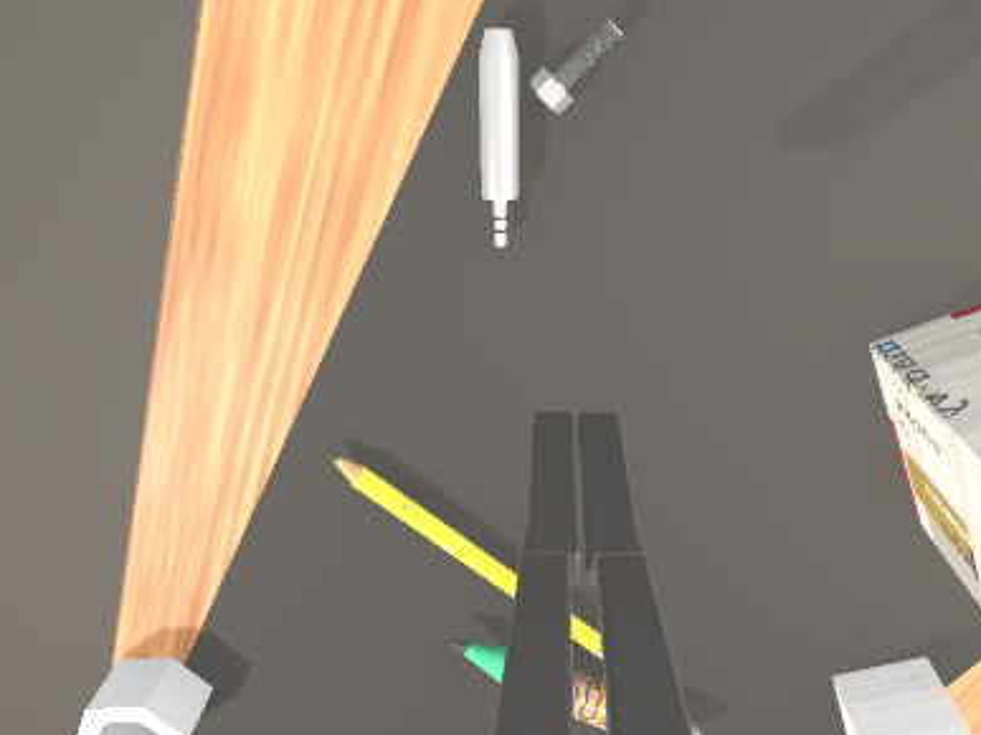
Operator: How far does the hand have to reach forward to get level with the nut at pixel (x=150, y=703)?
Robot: around 37 millimetres
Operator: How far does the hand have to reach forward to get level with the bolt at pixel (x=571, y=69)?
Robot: around 52 millimetres
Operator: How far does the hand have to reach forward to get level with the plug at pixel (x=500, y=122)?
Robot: around 49 millimetres
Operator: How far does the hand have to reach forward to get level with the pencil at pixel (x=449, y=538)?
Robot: around 50 millimetres
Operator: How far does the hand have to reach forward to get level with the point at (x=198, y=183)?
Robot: around 60 millimetres
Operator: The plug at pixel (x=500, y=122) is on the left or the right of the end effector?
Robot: left
